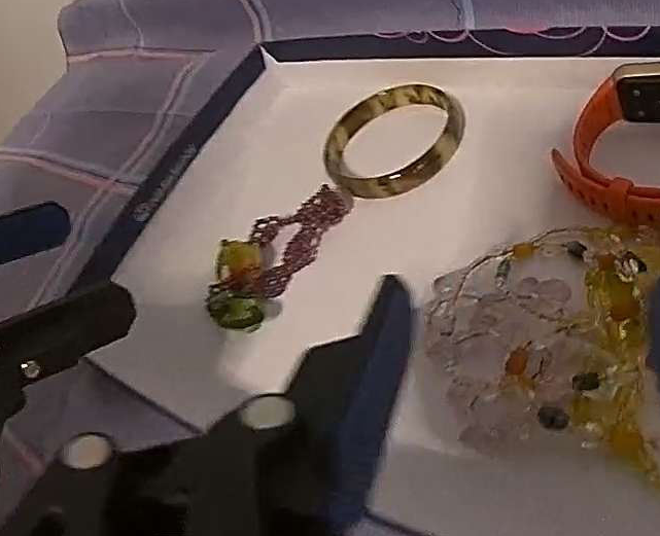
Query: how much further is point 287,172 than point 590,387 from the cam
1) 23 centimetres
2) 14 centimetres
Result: 2)
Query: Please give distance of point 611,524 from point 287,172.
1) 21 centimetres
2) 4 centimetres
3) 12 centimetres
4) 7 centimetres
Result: 1)
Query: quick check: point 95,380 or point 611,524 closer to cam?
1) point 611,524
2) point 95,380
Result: 1)
